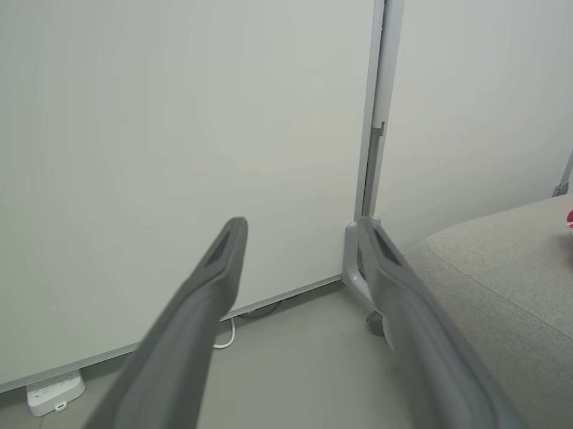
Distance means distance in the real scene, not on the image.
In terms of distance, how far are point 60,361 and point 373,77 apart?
0.889 m

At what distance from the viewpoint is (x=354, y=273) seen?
0.847 m

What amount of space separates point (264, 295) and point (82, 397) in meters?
0.429

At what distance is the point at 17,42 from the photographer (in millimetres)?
399

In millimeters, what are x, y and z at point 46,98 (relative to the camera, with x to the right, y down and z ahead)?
(-351, -171, 438)

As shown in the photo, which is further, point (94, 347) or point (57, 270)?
point (94, 347)

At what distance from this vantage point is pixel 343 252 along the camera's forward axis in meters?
0.819

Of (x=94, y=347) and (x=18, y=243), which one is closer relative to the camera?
(x=18, y=243)

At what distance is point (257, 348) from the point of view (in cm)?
72.7

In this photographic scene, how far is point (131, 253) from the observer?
579 mm

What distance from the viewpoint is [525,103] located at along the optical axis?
0.897 m

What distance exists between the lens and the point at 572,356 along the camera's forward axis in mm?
290

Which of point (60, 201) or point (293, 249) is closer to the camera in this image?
point (60, 201)

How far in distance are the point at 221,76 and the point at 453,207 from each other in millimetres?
840

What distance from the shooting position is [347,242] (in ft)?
2.654

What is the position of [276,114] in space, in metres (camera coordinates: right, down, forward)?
(-0.018, -0.202, 0.584)

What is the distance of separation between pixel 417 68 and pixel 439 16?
0.124 m

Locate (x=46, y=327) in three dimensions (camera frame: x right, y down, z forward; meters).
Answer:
(-0.446, 0.211, 0.568)

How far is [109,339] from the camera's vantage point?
63.1 cm

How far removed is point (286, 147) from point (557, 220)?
1.783 ft

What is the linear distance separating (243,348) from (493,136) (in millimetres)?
999

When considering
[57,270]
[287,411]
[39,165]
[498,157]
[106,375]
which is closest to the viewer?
[39,165]

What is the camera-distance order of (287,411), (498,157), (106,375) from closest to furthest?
(287,411) → (106,375) → (498,157)
